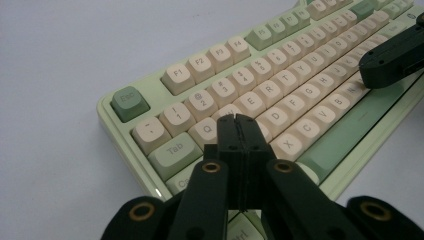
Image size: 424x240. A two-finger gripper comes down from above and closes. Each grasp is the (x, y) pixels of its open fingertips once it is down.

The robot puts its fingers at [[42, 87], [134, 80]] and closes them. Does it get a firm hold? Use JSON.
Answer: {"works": false, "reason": "misses"}

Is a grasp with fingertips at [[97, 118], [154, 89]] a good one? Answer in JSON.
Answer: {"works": true}

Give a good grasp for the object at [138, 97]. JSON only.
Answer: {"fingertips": [[97, 118], [152, 88]]}

